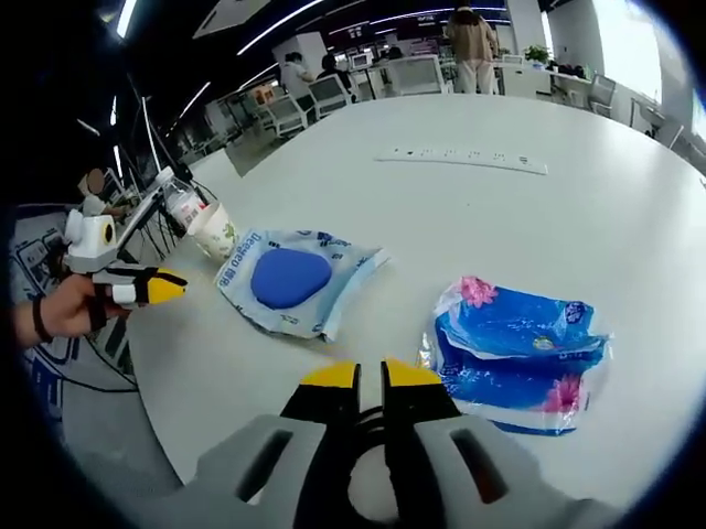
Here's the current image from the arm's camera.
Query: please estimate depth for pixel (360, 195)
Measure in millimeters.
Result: 328 mm
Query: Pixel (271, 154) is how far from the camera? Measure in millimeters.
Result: 673 mm
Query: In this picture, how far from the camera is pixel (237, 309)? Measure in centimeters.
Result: 24.7 cm
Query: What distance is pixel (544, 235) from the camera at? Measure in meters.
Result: 0.191 m
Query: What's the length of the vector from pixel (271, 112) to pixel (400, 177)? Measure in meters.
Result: 3.224 m
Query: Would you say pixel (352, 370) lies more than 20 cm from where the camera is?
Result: nope
